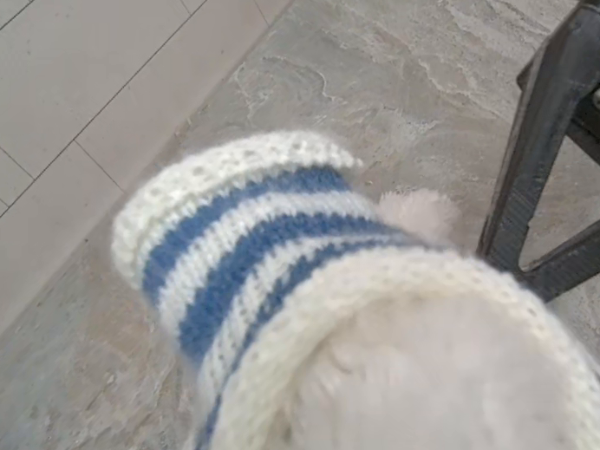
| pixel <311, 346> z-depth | 8.3 cm |
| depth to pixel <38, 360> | 61.8 cm |
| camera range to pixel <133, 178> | 76.8 cm |
